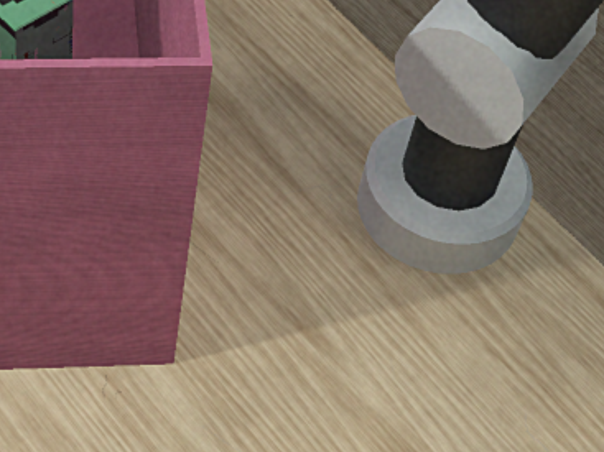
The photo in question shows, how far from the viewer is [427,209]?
2.567 feet

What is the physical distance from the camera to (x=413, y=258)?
2.600 ft

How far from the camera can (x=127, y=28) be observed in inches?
34.43

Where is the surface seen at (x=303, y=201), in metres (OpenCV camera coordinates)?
(0.001, -0.013, 0.819)

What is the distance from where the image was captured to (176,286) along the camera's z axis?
0.690 m

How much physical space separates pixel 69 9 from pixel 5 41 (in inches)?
1.47

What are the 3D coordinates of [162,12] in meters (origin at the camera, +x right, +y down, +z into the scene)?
(-0.067, -0.103, 0.720)

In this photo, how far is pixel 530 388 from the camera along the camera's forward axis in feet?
2.516

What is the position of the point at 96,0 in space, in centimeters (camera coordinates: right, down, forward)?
(-12.2, -13.4, 88.5)

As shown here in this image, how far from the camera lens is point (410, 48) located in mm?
703

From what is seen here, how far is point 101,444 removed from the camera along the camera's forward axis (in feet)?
2.338

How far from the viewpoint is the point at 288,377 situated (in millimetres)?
751

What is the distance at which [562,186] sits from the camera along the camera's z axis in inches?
81.59
